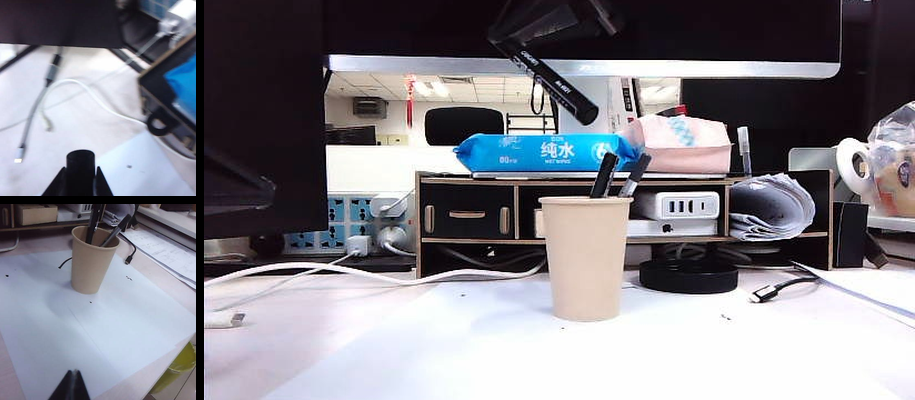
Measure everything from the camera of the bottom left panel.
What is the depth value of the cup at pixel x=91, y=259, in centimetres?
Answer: 26.8
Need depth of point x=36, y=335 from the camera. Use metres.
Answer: 0.233
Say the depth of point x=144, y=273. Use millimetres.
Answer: 428
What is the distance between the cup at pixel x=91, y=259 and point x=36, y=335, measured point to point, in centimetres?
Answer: 13.0
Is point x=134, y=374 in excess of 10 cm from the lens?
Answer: yes
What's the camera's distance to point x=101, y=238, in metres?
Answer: 0.305
